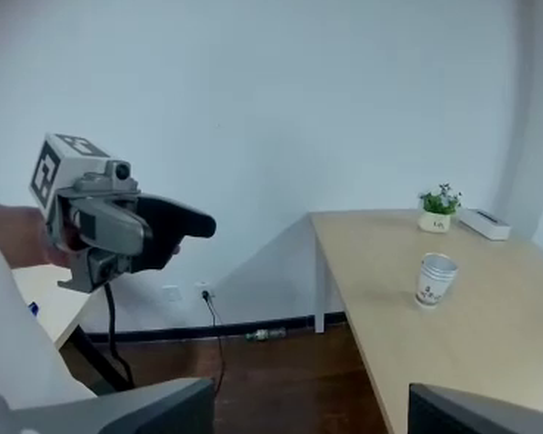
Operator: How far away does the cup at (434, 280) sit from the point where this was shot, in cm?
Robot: About 35.4cm.
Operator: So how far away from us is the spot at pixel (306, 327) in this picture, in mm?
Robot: About 1239mm from the camera.
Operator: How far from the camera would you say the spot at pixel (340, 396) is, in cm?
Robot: I'd say 79.6cm.
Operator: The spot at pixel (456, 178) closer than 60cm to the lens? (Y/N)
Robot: N
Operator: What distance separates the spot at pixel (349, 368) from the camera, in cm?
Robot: Depth: 93.7cm.
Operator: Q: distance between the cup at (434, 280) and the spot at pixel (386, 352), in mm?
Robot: I'd say 178mm.
